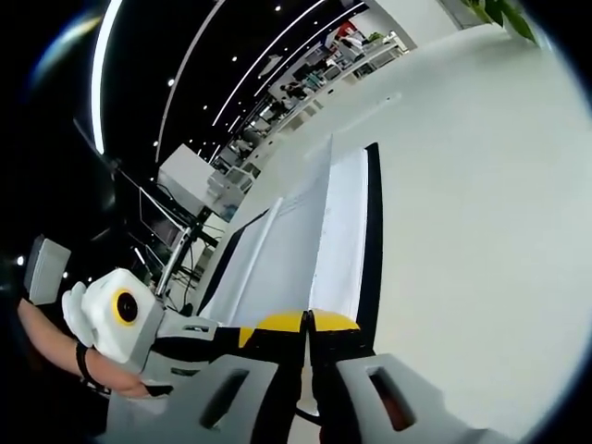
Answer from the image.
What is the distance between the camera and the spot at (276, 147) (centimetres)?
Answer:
roughly 263.0 cm
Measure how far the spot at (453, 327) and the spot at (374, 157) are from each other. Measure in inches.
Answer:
roughly 8.6 in
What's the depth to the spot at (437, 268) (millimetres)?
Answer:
roughly 100 mm
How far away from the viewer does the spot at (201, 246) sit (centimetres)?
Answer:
roughly 195.1 cm
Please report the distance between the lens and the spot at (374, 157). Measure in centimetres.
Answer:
roughly 23.3 cm
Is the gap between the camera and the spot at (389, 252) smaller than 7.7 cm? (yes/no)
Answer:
no
